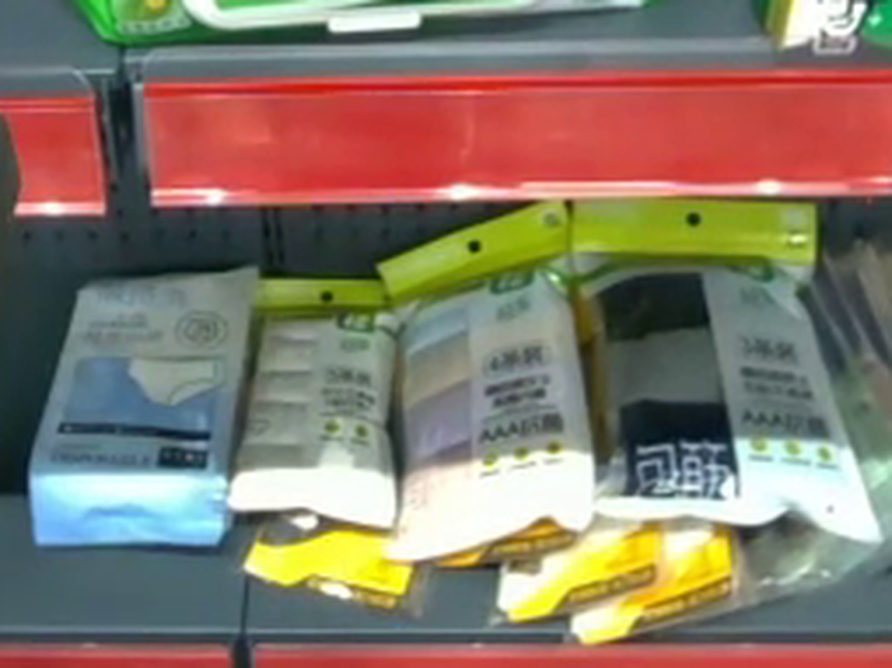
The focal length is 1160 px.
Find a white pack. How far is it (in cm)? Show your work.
Location: (316, 470)
Edge pixels: (246, 403), (390, 403)
Size in the image = 390 - 246 = 144 px
Physical size ≈ 9.0 cm
Distance = focal length · physical size / size in the image = 1160 · 9.0 / 144 = 72.5 cm
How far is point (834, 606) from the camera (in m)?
0.656
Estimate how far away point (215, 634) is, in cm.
65.9
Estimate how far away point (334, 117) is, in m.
0.346
